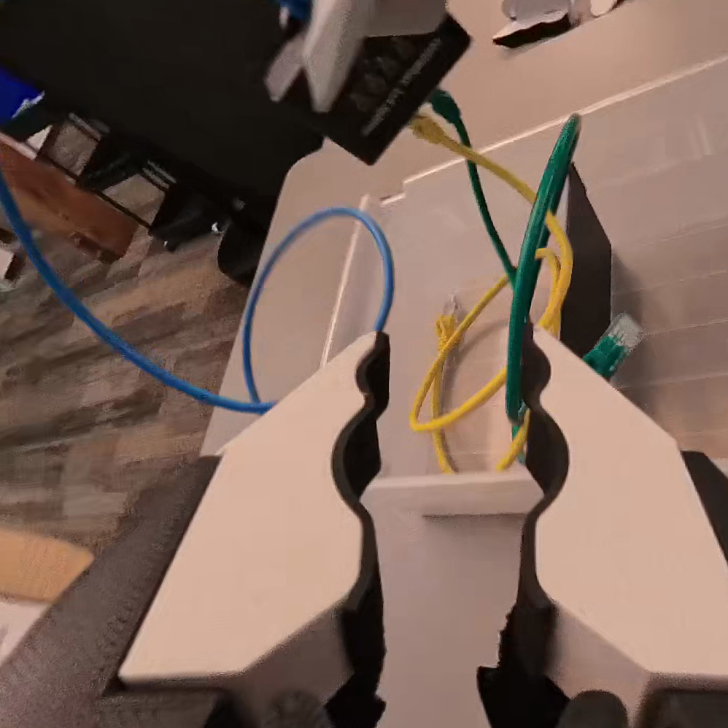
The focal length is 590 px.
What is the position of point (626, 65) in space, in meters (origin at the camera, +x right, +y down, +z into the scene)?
(0.219, -0.242, 0.458)

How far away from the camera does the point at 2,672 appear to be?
2.77 inches

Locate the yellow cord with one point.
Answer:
(478, 403)

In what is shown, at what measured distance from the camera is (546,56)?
20.95 inches

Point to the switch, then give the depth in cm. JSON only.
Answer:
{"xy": [403, 81], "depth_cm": 29.9}

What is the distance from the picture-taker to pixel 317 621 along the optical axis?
0.07 m

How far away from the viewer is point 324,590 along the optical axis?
73mm

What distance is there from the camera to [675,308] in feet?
1.09

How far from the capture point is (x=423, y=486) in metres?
0.28

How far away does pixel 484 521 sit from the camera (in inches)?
14.03

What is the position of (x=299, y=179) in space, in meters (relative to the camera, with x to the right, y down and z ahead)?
(-0.063, -0.213, 0.720)

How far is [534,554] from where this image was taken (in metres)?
0.07
